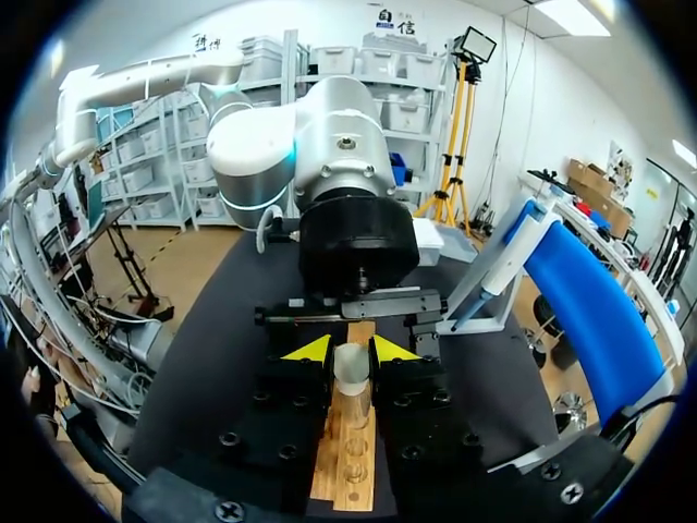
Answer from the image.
(1) Quick one: depth of the spot at <549, 271> in inches?
Solution: Around 6.8 in
(2) the depth at the spot at <492, 336> in inches?
Solution: Around 14.4 in
(3) farther from camera: the spot at <268, 93> or the spot at <430, 239>?
Solution: The spot at <268, 93>
(4) Tell me the distance from the camera to the spot at <527, 113>. In inches, please.
Solution: Around 64.0 in
